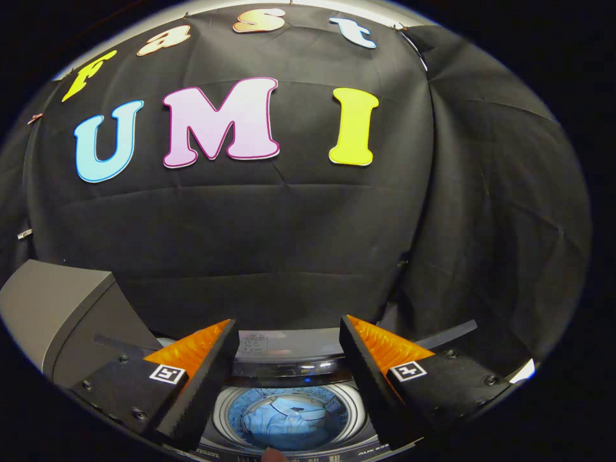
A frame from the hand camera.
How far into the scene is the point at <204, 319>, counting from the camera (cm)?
70.6
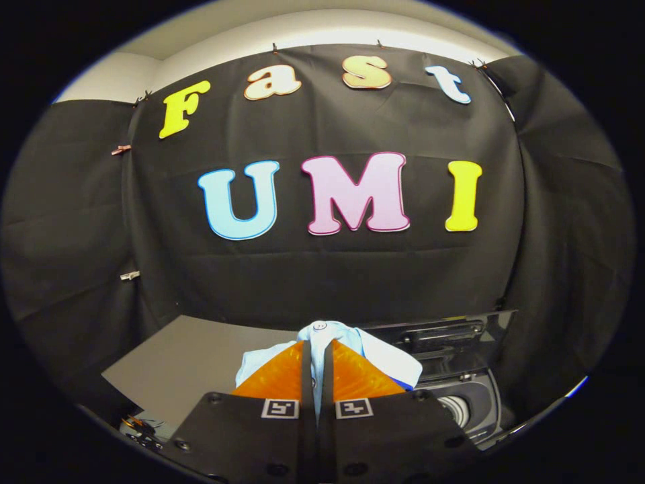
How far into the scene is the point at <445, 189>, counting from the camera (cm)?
69.3
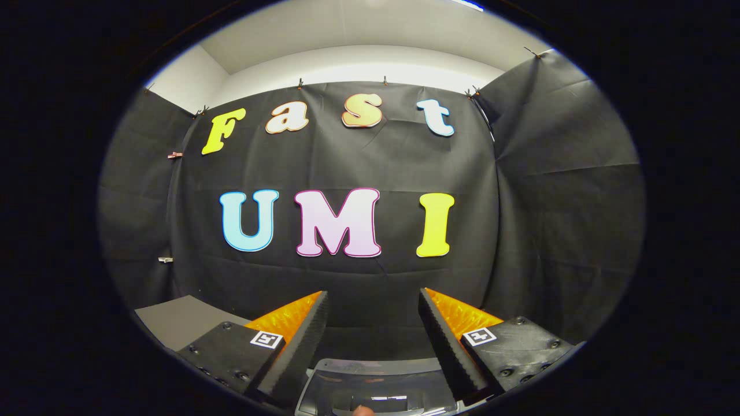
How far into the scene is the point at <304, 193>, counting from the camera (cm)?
75.4
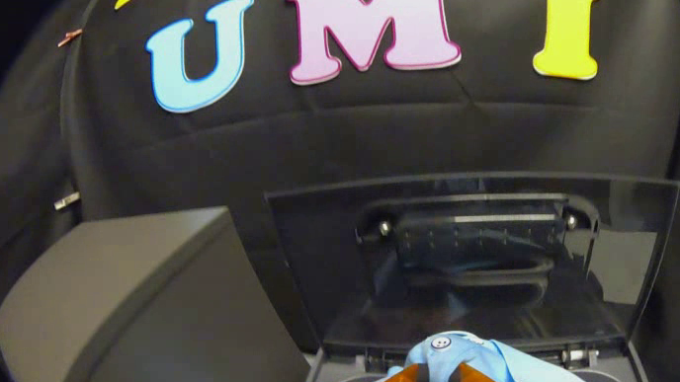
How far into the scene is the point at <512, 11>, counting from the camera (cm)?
49.9
